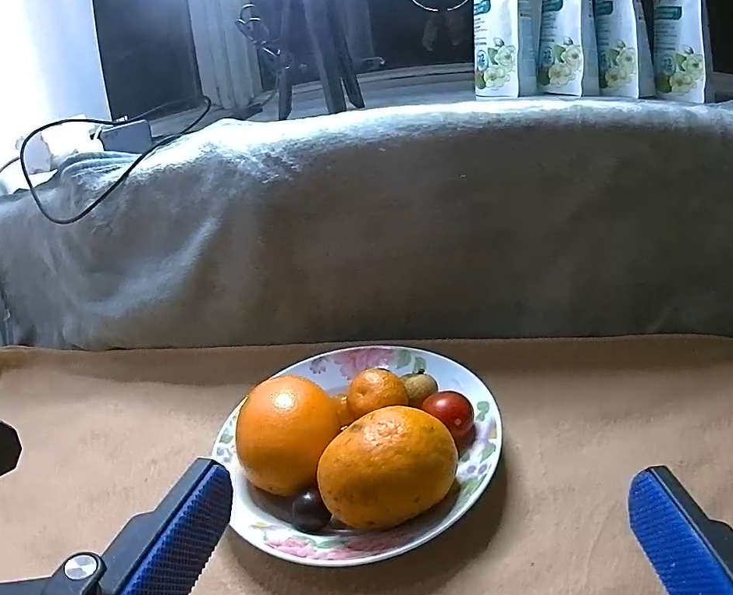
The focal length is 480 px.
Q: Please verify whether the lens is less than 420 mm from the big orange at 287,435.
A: Yes.
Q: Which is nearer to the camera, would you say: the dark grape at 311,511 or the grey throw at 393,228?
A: The dark grape.
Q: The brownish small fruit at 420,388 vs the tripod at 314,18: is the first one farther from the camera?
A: No.
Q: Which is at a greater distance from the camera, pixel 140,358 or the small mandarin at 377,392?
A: Pixel 140,358.
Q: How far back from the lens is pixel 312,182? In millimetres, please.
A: Roughly 326 mm.
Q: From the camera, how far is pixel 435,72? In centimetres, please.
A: Roughly 99.0 cm.
